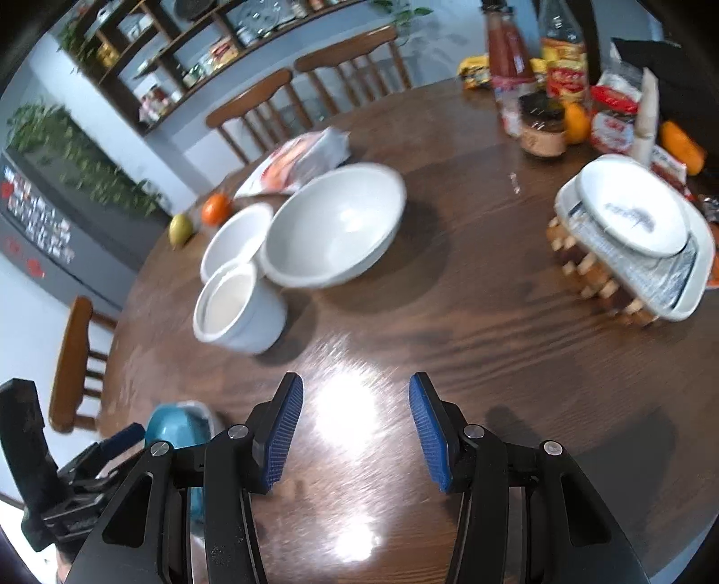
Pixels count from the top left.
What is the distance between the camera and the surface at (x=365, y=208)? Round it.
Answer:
0.27 meters
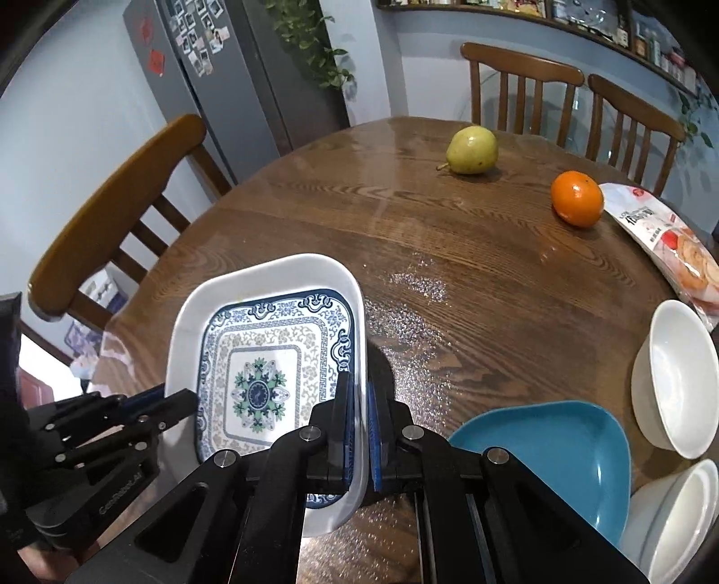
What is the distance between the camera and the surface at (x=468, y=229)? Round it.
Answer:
0.23 meters
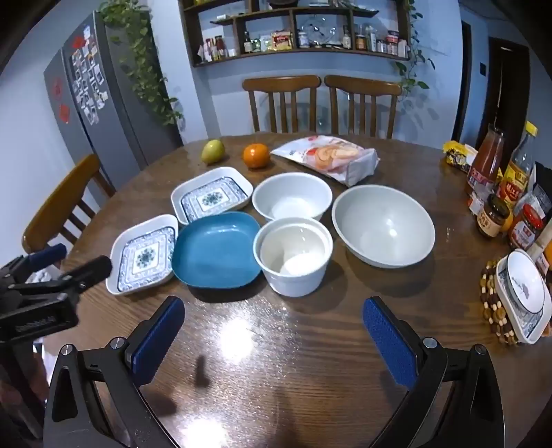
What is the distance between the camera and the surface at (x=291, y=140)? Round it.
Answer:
0.55 meters
